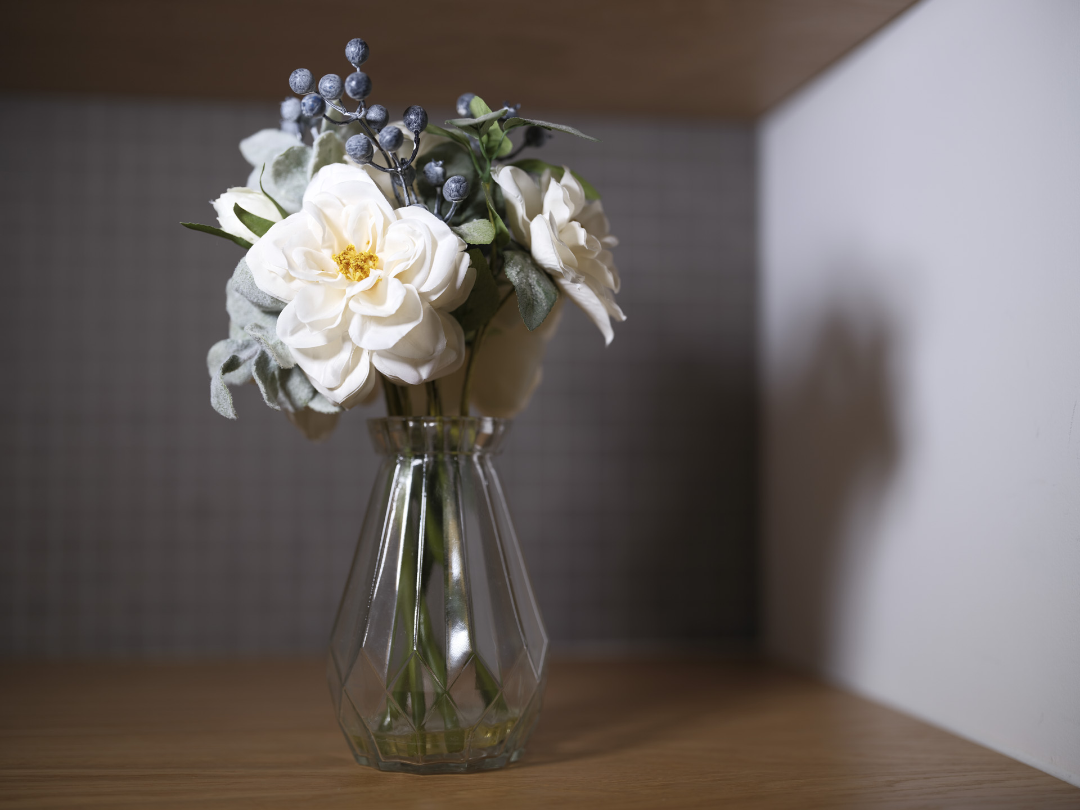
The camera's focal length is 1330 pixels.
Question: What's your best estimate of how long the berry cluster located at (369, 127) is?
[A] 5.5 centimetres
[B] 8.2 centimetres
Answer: B

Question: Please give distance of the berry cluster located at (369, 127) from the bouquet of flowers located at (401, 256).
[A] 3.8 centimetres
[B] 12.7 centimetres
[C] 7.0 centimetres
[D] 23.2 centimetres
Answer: C

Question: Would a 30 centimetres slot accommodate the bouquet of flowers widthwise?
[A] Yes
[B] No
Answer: A

